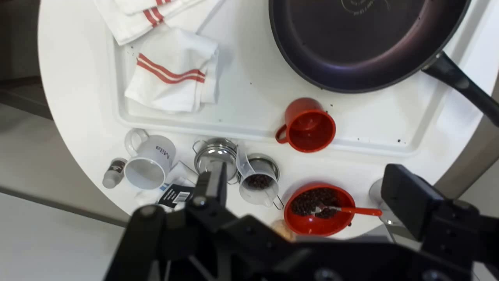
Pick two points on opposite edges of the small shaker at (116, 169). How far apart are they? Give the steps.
True size: about 7.4 cm
Edges: (107, 187), (123, 158)
Size in pixels = sqrt((123 - 107)^2 + (187 - 158)^2) = 33 px
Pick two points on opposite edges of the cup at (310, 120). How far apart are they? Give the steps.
True size: about 9.8 cm
Edges: (298, 150), (318, 102)
Size in pixels = sqrt((318 - 298)^2 + (150 - 102)^2) = 52 px
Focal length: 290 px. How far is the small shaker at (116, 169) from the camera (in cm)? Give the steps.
Depth = focal length * true size / size in pixels = 290 * 7.4 / 33 = 65.0 cm
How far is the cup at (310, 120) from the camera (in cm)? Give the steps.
Depth = focal length * true size / size in pixels = 290 * 9.8 / 52 = 54.7 cm
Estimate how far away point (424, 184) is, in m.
0.135
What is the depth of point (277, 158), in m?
0.647
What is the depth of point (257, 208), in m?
0.724
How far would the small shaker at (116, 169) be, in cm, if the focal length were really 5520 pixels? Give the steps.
Depth = focal length * true size / size in pixels = 5520 * 7.4 / 33 = 1237.8 cm
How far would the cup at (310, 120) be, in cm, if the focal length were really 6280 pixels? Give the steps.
Depth = focal length * true size / size in pixels = 6280 * 9.8 / 52 = 1183.5 cm
